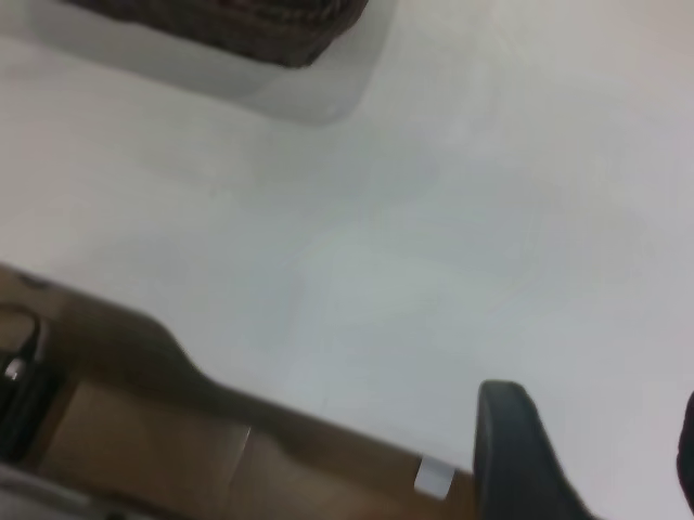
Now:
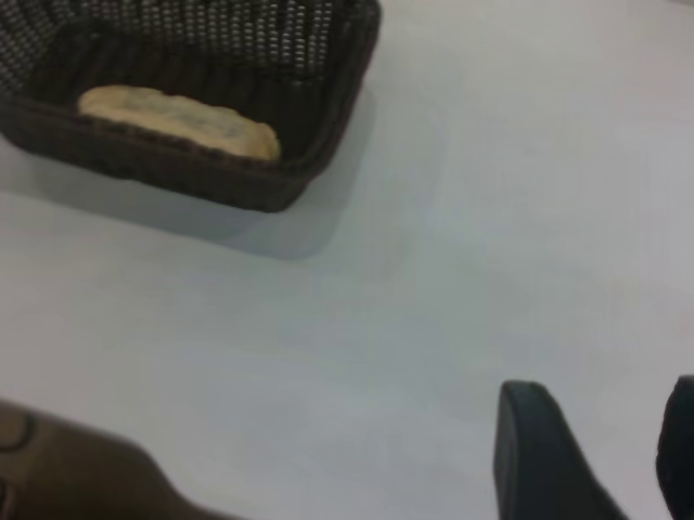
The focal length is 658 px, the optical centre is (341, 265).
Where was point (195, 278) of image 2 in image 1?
[209, 141]
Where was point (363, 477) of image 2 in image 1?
[381, 358]
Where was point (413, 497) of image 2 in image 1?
[431, 381]
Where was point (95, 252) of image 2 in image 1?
[100, 107]
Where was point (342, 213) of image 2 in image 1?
[371, 71]
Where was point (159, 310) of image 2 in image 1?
[171, 175]
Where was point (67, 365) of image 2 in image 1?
[76, 231]
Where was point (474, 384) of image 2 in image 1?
[503, 268]
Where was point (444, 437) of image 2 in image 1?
[467, 322]
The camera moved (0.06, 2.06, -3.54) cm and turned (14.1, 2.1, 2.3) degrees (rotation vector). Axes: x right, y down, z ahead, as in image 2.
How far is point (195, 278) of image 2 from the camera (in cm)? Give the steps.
Same point in image 1: (209, 141)
Lens distortion: small
Corrected for the turn = (209, 141) rotated by (-14.1, -2.1, -2.3) degrees = (184, 310)
Parallax in y = 310 − 278 = 32 px
Pixels from centre = 310 − 265 = 45 px
Depth = (focal length × move down − pixels from centre × move ahead) / parallax = (658 × 2.06 − 45 × (-3.54)) / 32 = (1355.48 − (-159.3)) / 32 = 1514.78 / 32 = 47.3 cm
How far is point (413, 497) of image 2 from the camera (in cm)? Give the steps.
Same point in image 1: (431, 381)
Lens distortion: small
Corrected for the turn = (431, 381) rotated by (-14.1, -2.1, -2.3) degrees = (421, 555)
Parallax in y = 555 − 497 = 58 px
Pixels from centre = 555 − 265 = 290 px
Depth = (focal length × move down − pixels from centre × move ahead) / parallax = (658 × 2.06 − 290 × (-3.54)) / 58 = (1355.48 − (-1026.6)) / 58 = 2382.08 / 58 = 41.1 cm
